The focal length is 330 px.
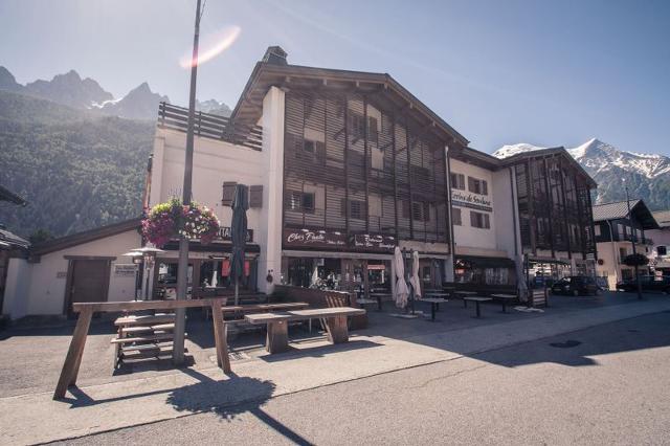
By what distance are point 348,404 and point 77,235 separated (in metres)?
14.6

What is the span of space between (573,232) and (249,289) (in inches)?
1289

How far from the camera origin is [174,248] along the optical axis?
14414 millimetres

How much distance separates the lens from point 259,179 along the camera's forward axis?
1923 centimetres

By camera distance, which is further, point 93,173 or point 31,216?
point 93,173

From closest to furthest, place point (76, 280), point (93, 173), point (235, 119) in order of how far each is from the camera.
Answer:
point (76, 280)
point (235, 119)
point (93, 173)

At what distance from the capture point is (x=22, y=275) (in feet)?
42.6

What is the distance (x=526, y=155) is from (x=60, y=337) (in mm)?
31814

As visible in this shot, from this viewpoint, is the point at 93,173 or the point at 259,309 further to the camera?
the point at 93,173

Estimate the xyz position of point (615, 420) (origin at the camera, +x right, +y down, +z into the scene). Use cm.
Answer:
(344, 242, 404)

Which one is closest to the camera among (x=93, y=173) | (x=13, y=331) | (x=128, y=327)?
(x=128, y=327)

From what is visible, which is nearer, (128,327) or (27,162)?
(128,327)

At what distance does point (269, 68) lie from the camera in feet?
53.6

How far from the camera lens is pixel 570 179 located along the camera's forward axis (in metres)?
34.9

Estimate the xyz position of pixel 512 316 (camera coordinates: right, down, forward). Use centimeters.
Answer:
(723, 382, 1341)

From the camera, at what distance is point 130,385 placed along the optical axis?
519cm

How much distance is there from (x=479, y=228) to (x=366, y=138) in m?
13.3

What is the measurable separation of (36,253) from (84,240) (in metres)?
1.66

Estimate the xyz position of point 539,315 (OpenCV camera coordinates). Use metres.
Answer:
(8.54, 3.87, 13.73)

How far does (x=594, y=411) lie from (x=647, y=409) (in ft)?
2.51

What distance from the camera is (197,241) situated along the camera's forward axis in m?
14.6

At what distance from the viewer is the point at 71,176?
2985 inches

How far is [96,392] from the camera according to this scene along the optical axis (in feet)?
16.1
